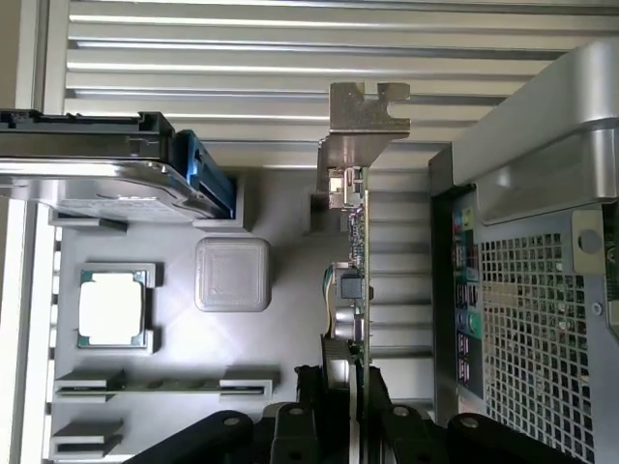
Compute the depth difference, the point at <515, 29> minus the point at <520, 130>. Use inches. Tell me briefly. 5.7 inches, approximately.
